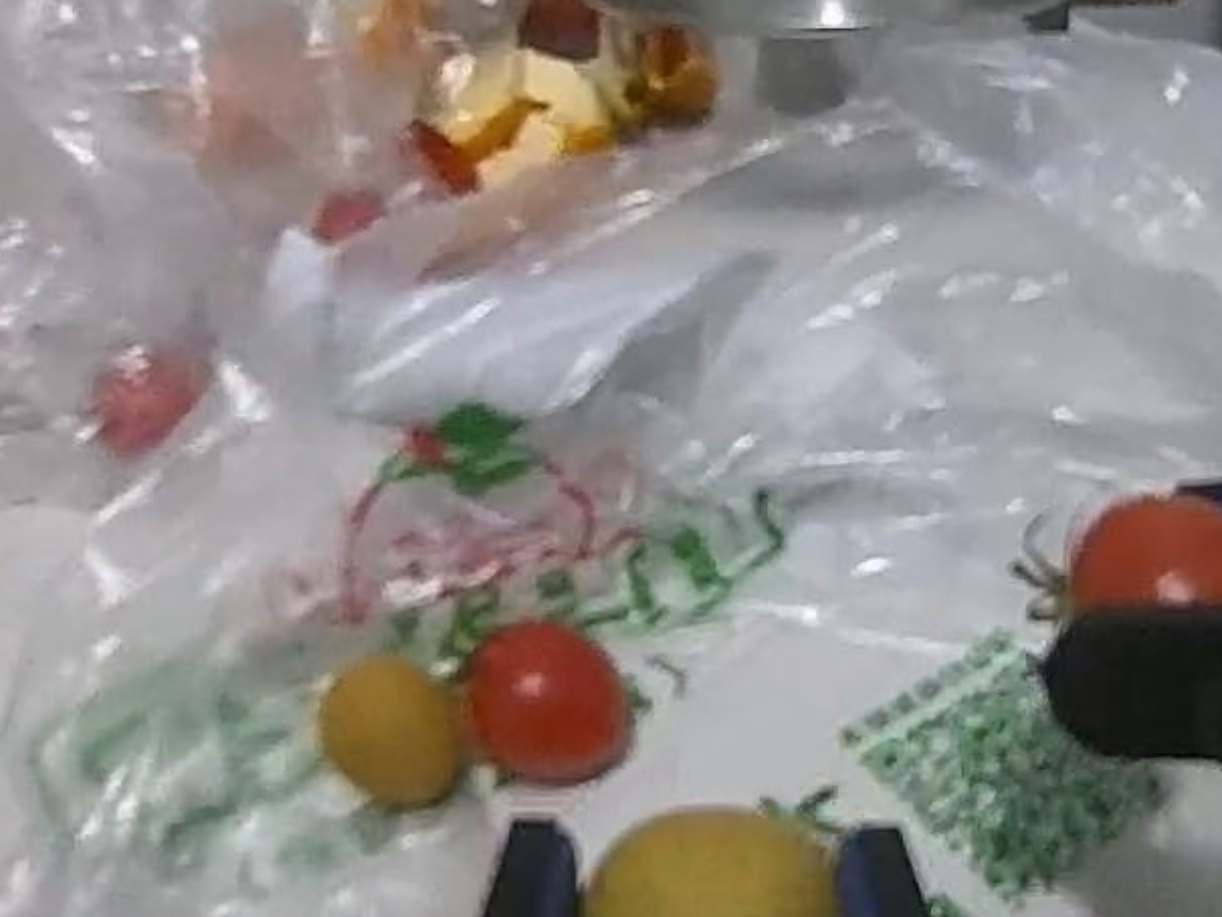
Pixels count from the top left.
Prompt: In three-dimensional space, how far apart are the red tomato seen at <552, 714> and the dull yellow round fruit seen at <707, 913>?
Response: ~97 millimetres

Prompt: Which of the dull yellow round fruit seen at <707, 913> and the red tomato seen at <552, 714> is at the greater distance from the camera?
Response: the red tomato

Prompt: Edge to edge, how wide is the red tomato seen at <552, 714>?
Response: ~27 millimetres

